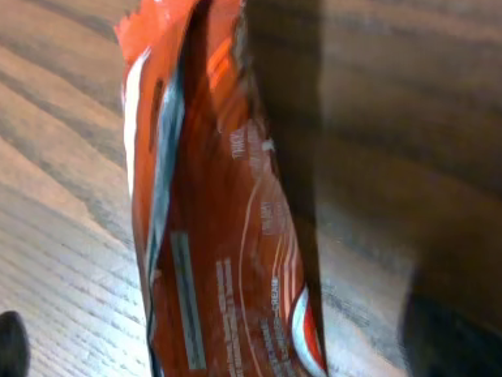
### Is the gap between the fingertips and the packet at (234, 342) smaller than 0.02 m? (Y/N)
Y.

